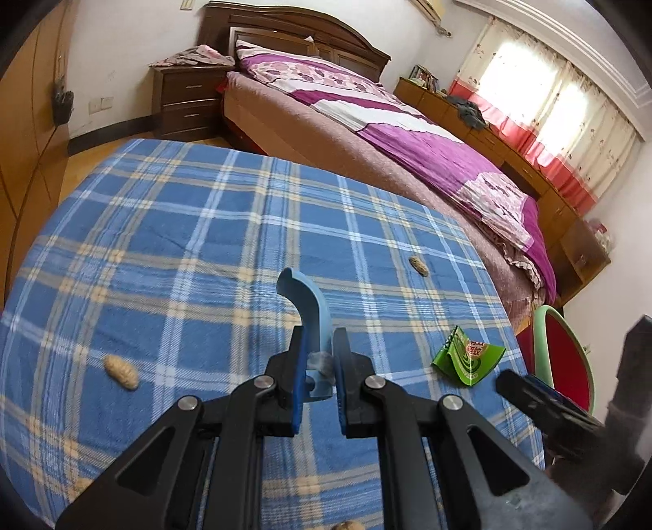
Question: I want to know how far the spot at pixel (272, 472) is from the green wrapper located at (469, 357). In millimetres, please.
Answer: 205 millimetres

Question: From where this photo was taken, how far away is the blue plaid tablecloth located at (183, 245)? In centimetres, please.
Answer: 18.3 centimetres

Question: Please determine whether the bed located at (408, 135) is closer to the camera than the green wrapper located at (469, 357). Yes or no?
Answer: no

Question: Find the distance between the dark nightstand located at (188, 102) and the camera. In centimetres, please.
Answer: 106.7 centimetres

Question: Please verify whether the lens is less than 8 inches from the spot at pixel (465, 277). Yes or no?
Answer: no

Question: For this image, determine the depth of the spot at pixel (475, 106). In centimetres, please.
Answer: 219.5 centimetres

